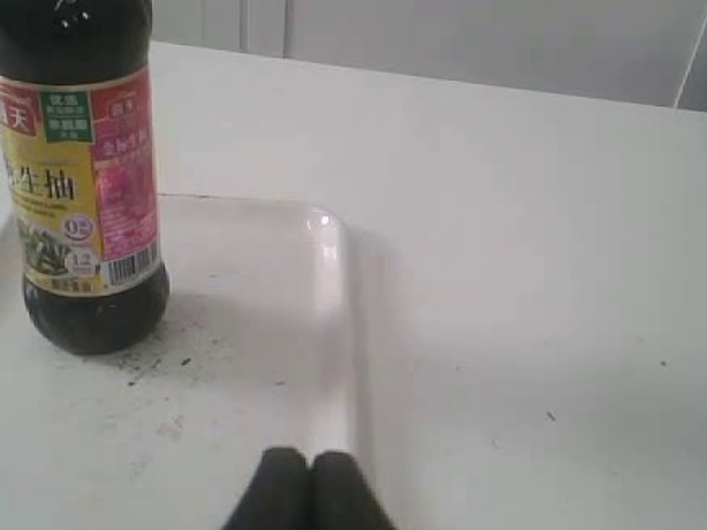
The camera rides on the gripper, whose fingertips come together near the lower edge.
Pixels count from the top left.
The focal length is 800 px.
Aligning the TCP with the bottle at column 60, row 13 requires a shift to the left.
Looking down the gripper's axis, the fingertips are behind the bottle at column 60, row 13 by 0.20 meters.
